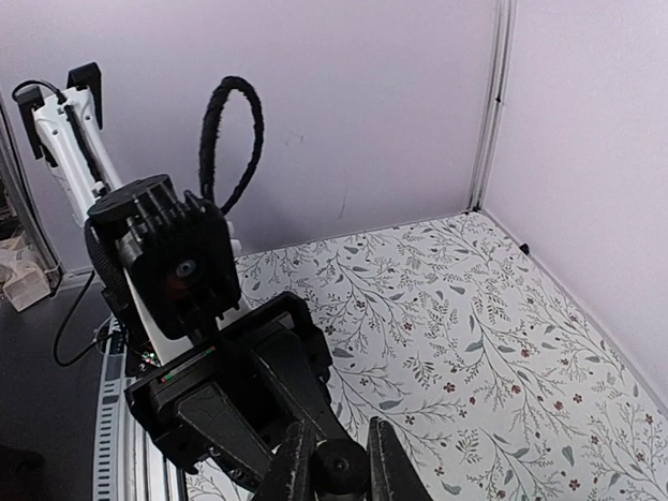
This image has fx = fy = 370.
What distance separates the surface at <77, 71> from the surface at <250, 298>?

45.7 centimetres

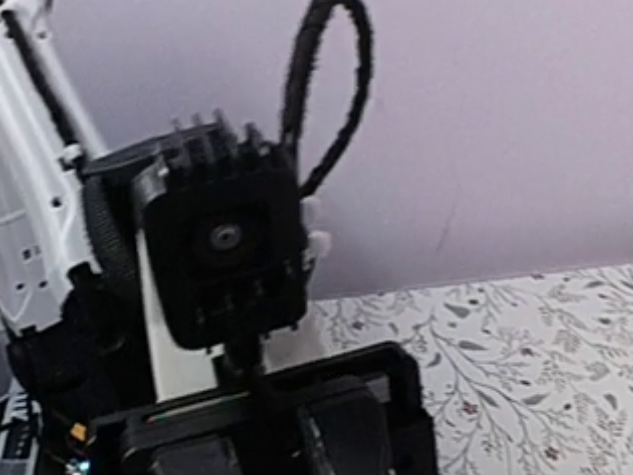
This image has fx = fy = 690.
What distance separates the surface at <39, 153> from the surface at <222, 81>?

39.3 centimetres

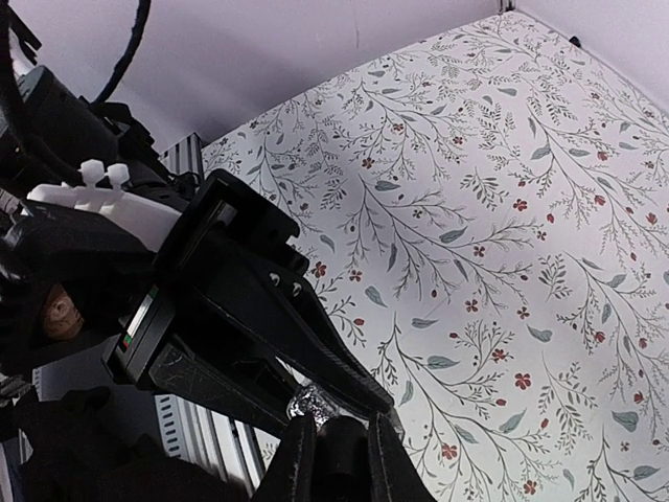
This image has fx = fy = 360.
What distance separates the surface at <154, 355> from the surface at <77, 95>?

63.4 centimetres

